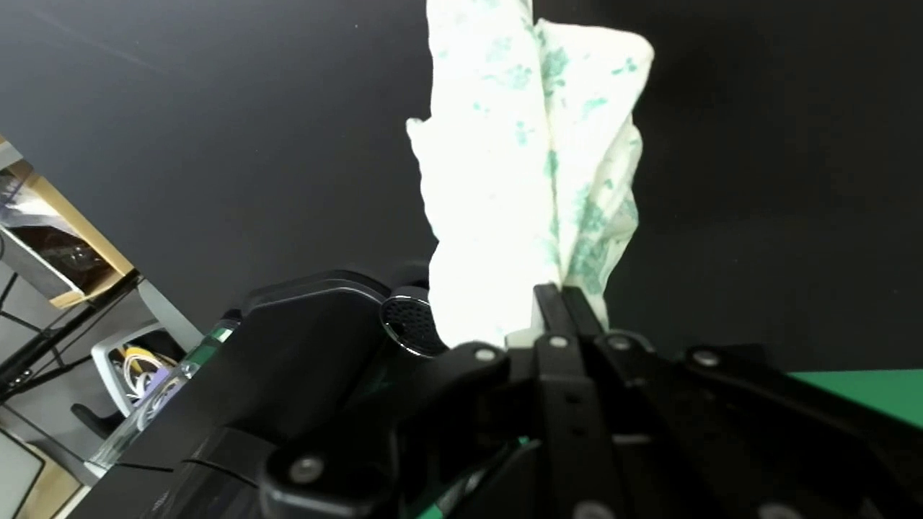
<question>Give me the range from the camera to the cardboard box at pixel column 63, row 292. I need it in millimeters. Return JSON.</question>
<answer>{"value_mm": 1694}</answer>
